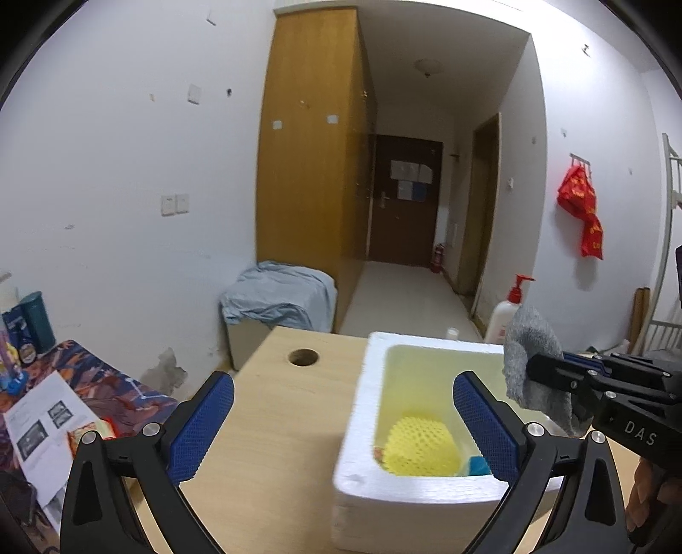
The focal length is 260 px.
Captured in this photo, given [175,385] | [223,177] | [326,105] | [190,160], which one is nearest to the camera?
[190,160]

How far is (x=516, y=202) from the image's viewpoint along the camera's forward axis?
158.1 cm

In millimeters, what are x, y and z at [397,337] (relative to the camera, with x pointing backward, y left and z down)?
(-262, -56, 41)

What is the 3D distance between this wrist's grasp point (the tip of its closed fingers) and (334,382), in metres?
0.324

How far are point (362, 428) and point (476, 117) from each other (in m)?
3.380

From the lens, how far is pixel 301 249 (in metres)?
1.689

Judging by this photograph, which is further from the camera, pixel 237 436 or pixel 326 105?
pixel 326 105

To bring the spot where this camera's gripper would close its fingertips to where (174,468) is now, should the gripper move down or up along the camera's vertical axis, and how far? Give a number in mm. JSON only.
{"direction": "down", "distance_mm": 17}

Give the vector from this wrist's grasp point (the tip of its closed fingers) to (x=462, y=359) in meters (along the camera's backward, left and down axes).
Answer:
(-0.113, -0.123, 0.029)

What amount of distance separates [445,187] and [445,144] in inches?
27.90

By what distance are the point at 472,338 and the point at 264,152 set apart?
86.01 inches

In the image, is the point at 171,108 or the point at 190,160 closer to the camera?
the point at 171,108

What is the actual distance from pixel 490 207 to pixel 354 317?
173.2cm

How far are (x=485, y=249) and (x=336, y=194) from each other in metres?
1.743

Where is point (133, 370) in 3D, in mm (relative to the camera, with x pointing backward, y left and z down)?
(-753, 812, 285)

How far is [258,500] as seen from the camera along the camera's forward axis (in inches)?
8.59

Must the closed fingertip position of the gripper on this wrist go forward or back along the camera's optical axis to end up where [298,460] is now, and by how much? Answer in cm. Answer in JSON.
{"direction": "forward", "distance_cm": 15.1}

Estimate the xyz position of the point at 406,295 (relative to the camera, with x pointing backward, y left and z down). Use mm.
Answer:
(-2902, -720, -9)

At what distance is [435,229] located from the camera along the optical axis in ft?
12.669

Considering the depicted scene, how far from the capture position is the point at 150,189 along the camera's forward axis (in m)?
0.745

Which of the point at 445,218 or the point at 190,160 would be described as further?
the point at 445,218

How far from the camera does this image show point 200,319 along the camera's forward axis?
3.952ft

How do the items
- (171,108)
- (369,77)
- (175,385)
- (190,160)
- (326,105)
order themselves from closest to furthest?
(171,108)
(190,160)
(175,385)
(326,105)
(369,77)

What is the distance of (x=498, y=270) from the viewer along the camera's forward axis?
1.899 meters

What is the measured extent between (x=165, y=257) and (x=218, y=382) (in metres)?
1.083

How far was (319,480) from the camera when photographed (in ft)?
0.835

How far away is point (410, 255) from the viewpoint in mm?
4085
